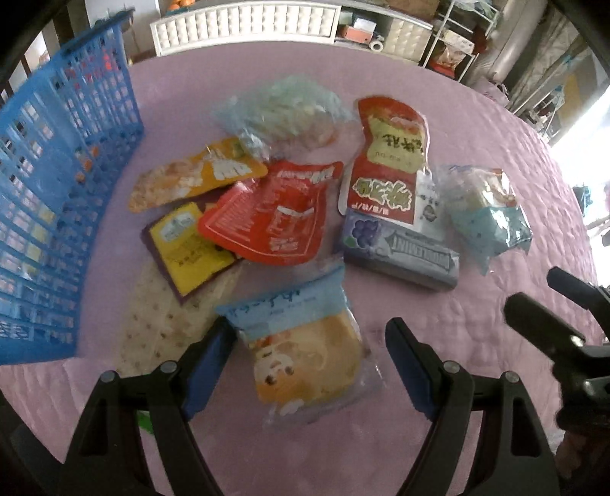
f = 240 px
What's the distance to the cake packet at x=305, y=350 from the camera position in millimetres?
About 98mm.
The spot at x=333, y=316 — depth in millimetres?
About 105mm.
Nearer to camera: the spot at x=309, y=306, or the spot at x=206, y=123?
The spot at x=309, y=306.
Along the viewing direction, how far away is the spot at x=210, y=163 in millimetres?
About 136mm.
How far from the camera would you say the spot at x=324, y=385 is in millimetres?
About 93mm.
Quick one: depth of the spot at x=395, y=427 in millimetres?
About 106mm.
